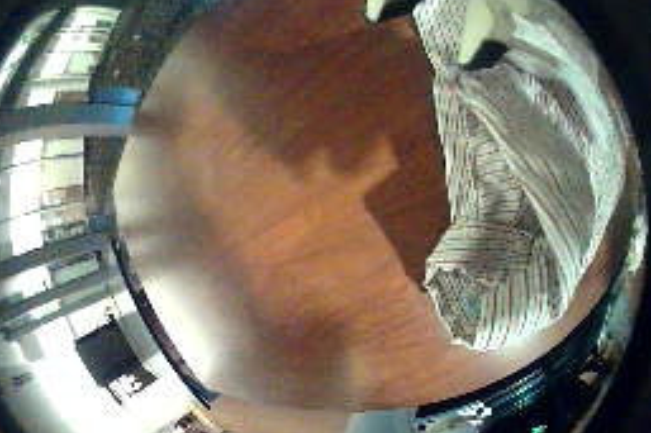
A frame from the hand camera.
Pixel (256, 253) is 0.000 metres above the table.
